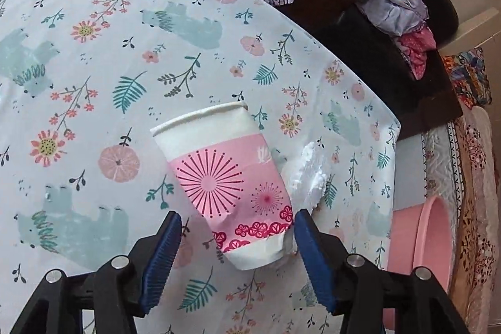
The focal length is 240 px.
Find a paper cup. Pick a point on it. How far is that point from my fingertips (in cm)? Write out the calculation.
Where the fingertips would meet: at (239, 217), depth ≈ 13.1 cm
Paper cup: at (216, 151), depth ≈ 11.5 cm
Forward = object depth - fingertip depth = 11.5 - 13.1 = -1.6 cm
Right of the fingertips ≈ -1.1 cm
Down from the fingertips ≈ -3.7 cm
Total distance = √(forward² + right² + down²) = √((-1.6)² + (-1.1)² + (-3.7)²) = 4.2 cm
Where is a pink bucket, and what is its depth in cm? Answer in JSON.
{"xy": [421, 241], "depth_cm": 21.3}
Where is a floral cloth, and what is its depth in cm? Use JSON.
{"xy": [94, 35], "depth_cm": 12.9}
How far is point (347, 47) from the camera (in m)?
0.753
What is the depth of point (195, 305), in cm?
12.3
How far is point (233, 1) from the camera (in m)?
0.192
